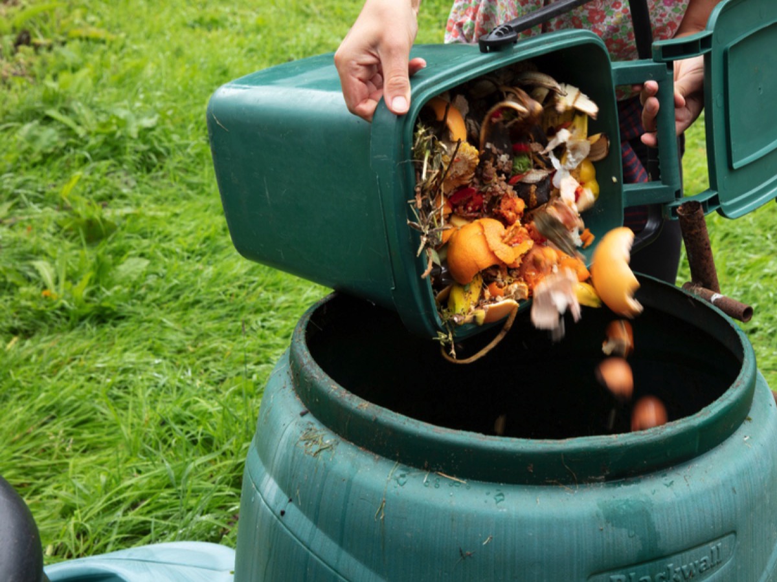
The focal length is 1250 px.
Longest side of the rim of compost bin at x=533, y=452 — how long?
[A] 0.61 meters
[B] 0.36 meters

[B]

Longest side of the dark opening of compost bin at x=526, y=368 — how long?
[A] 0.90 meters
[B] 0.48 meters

[B]

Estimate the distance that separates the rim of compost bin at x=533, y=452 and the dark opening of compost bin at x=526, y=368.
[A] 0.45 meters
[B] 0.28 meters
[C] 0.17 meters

[A]

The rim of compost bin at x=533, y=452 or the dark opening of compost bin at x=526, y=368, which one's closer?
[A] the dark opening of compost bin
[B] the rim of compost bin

[B]

